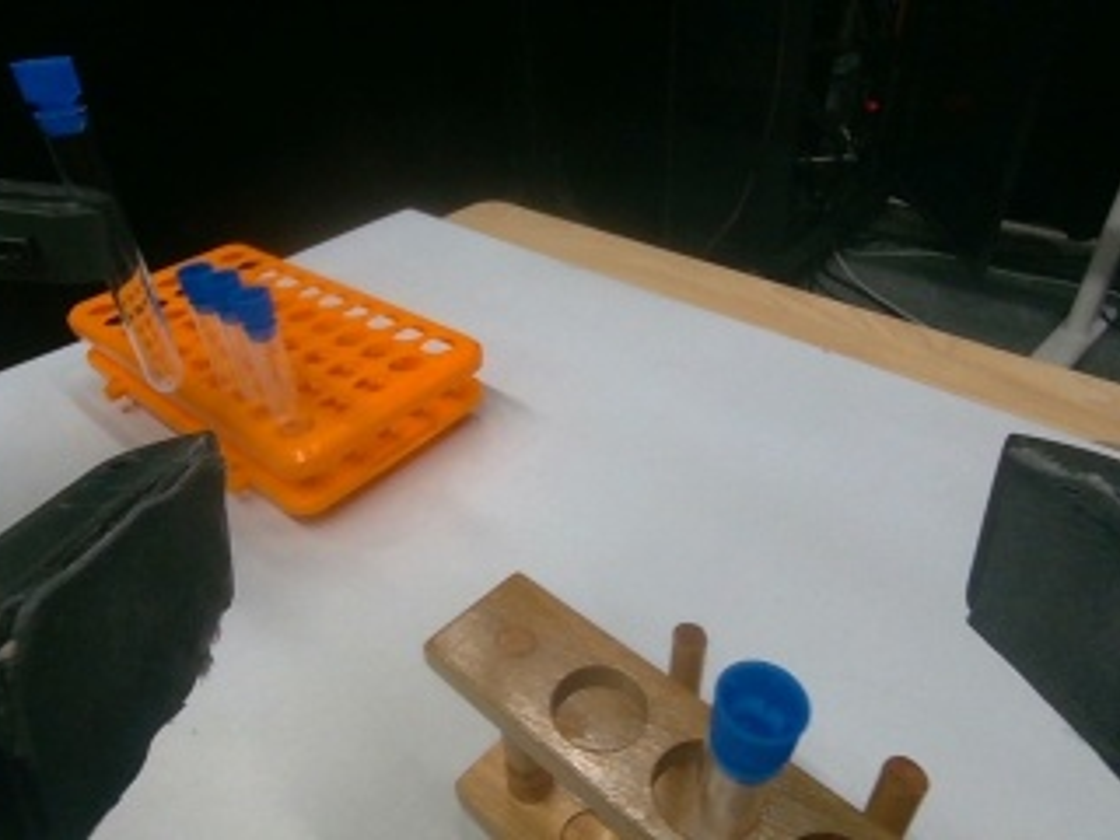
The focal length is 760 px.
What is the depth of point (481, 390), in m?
0.410
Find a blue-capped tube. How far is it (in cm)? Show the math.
Pixel: (761, 705)
Opposite edges: (706, 745), (785, 762)
Apparent size = sqrt((785 - 706)**2 + (762 - 745)**2) = 81 px
Physical size ~ 1.4 cm
Depth = focal length * physical size / apparent size = 760 * 1.4 / 81 = 13.1 cm
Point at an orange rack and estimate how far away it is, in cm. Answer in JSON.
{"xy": [383, 362], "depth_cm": 38.5}
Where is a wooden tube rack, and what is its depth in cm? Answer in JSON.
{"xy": [586, 775], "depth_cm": 16.5}
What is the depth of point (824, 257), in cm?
188.8
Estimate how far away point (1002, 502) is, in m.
0.081
